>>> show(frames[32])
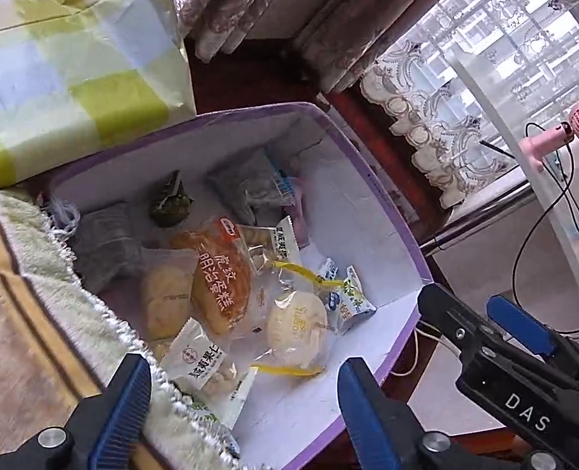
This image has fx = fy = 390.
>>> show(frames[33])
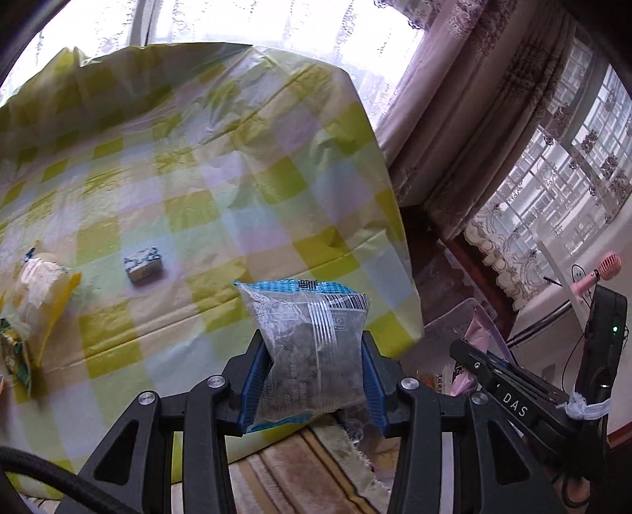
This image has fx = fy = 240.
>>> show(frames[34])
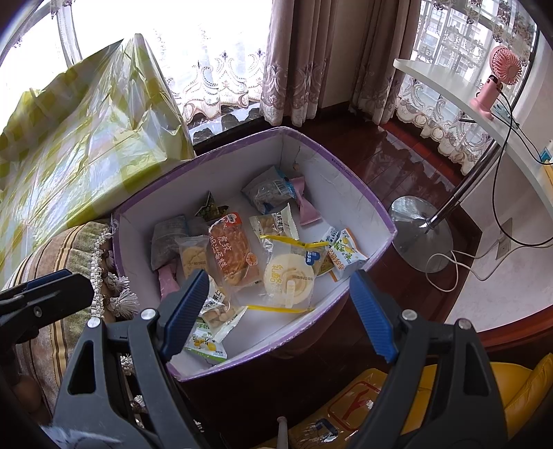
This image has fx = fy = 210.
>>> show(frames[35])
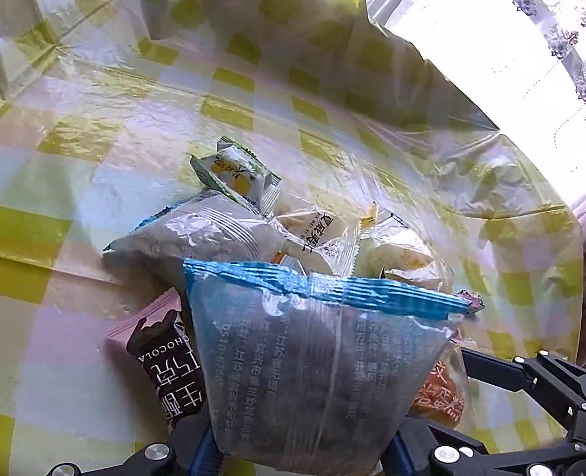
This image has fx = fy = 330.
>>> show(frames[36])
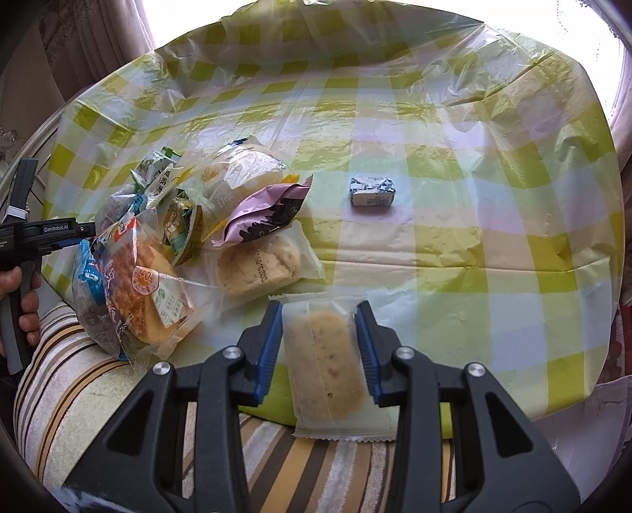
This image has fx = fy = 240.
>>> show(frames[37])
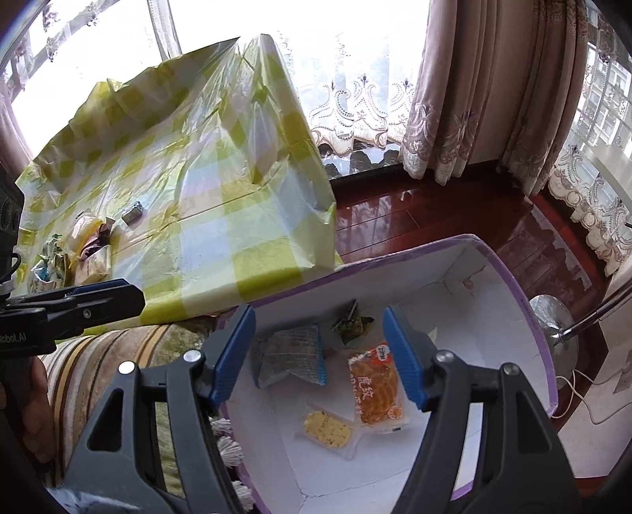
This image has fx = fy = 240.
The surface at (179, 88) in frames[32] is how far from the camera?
25.9 cm
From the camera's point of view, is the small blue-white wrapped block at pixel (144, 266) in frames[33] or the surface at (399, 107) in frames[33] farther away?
the surface at (399, 107) in frames[33]
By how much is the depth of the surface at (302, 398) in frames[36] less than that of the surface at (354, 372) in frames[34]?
49.4 cm
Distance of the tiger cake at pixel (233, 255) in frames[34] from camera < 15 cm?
no
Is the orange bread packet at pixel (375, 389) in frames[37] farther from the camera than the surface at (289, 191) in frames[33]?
no
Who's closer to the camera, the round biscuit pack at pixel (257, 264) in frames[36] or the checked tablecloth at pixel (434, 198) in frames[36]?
the round biscuit pack
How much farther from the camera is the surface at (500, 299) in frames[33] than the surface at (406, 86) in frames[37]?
45.8 cm
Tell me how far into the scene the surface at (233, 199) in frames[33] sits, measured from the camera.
25.8 cm
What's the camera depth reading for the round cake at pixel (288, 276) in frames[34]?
26.5 cm
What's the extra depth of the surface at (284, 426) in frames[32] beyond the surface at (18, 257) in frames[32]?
16.7 cm
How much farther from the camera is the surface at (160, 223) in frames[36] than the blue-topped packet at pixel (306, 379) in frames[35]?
11.4 cm
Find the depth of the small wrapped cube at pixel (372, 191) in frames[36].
18.2 cm
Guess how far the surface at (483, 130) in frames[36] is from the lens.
22.5 cm
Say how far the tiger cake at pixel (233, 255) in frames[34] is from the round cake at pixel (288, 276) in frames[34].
8.0 cm
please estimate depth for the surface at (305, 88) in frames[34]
95.4 cm
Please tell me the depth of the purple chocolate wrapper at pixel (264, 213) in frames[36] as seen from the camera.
16.2 cm
